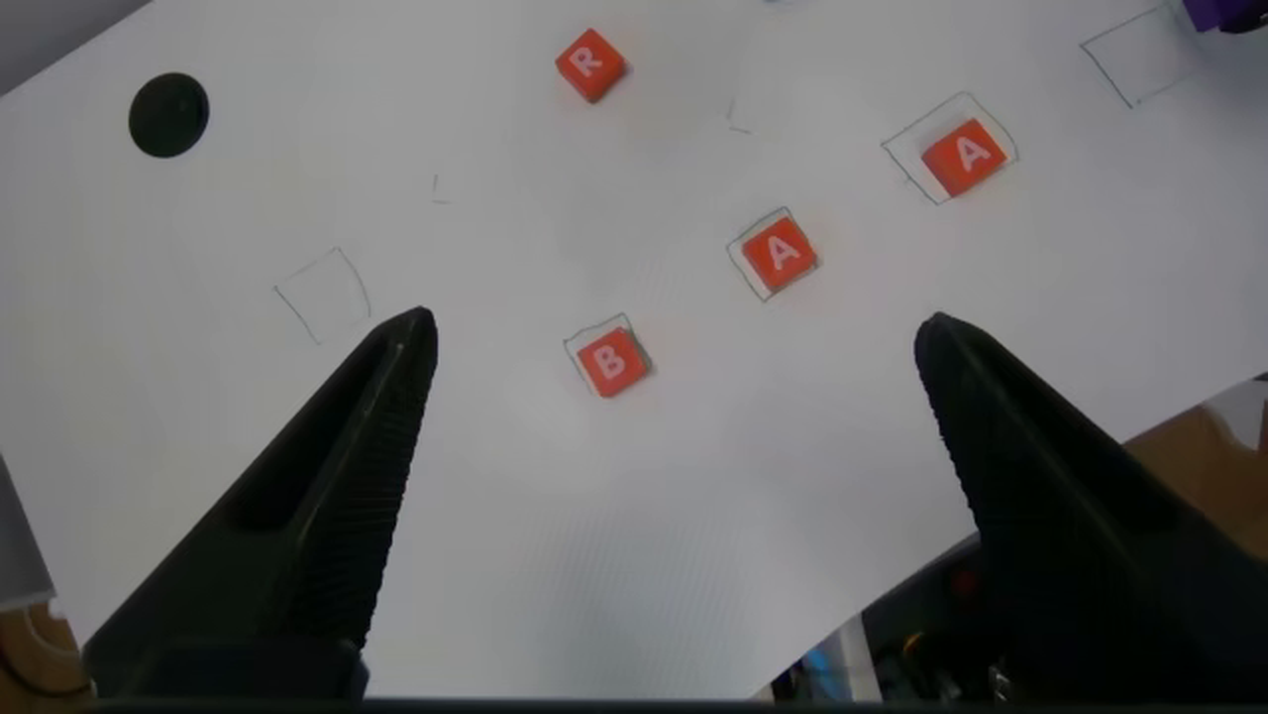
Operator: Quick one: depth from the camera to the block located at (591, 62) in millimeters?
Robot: 376 mm
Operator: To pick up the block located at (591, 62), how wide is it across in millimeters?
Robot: 33 mm
